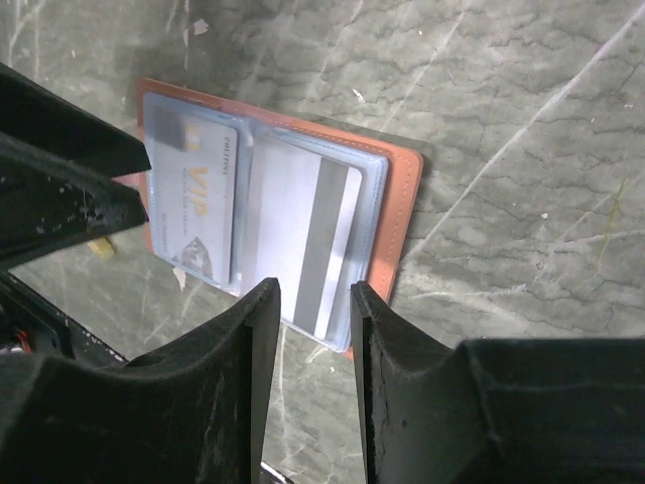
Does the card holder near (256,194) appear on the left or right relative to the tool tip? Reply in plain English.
My answer: left.
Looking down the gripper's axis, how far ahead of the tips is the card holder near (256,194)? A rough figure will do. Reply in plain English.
Looks like 2 inches.
